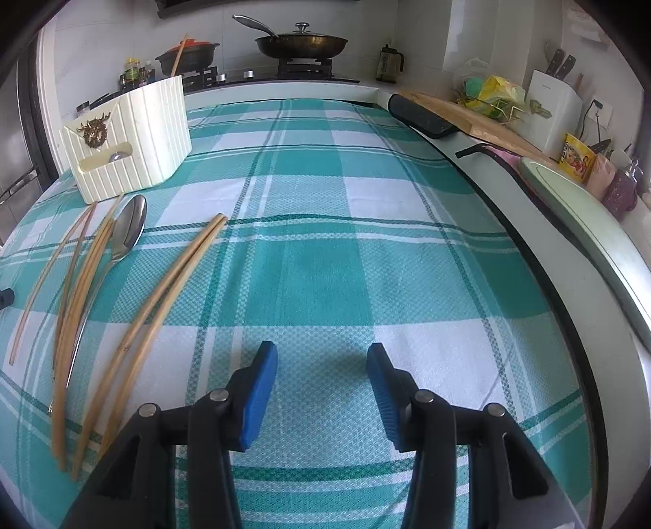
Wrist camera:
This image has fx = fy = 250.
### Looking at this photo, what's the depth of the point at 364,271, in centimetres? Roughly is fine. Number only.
16

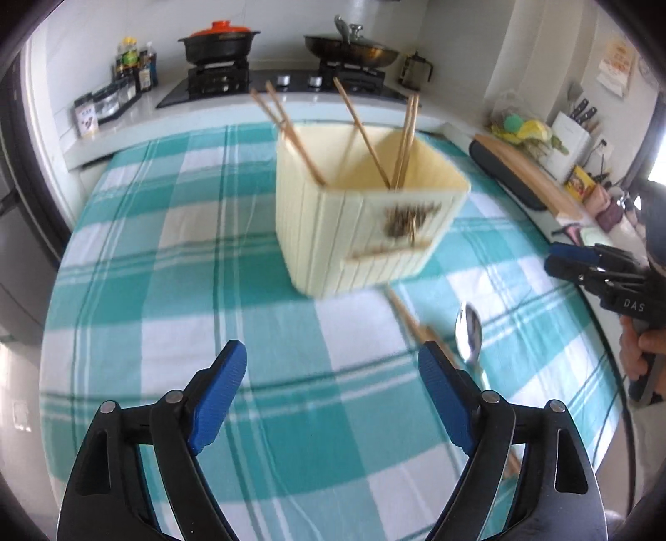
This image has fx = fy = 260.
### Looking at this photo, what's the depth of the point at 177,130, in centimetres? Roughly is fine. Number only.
41

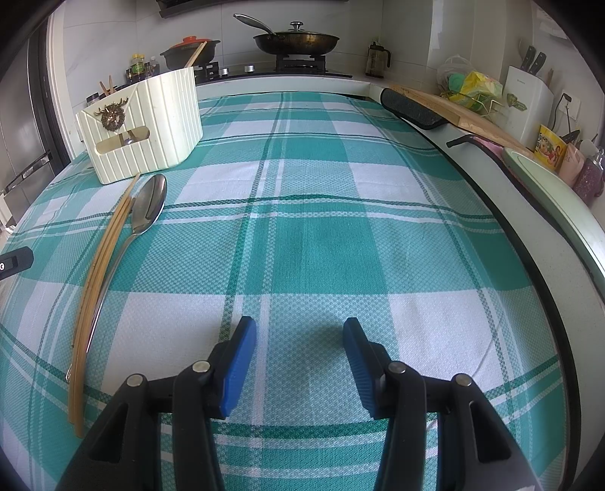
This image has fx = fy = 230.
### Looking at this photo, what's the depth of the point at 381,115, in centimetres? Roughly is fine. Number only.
42

